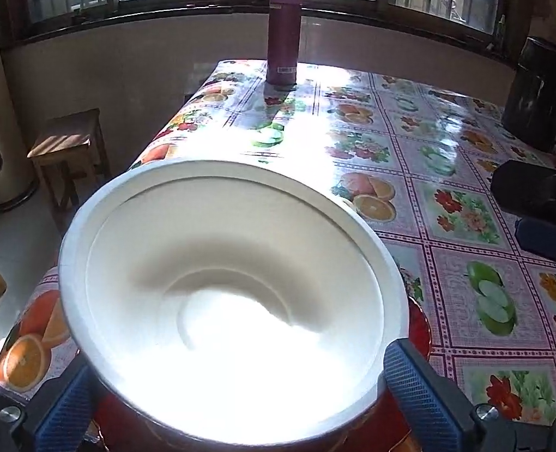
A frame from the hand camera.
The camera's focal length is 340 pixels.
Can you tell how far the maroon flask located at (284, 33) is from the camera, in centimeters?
58.0
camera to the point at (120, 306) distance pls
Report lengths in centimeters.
11.7
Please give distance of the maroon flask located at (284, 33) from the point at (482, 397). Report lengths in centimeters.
64.5
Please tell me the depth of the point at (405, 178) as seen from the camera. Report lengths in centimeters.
39.4
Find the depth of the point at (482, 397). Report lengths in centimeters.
18.3
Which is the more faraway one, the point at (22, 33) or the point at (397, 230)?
point at (22, 33)
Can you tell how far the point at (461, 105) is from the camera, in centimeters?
68.5
